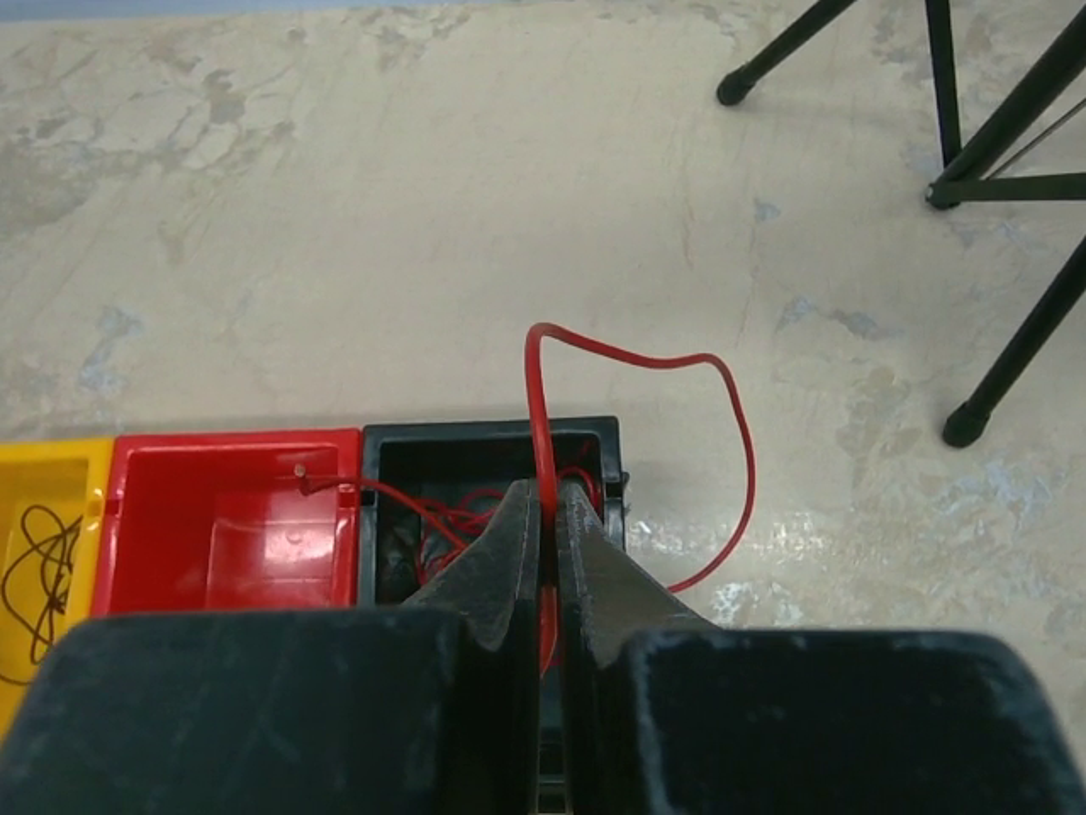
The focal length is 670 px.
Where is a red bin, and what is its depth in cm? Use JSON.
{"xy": [212, 527], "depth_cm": 37.9}
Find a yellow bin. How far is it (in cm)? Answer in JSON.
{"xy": [51, 479], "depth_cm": 33.8}
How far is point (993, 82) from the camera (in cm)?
44.1
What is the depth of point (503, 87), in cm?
45.6
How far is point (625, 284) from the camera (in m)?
0.413
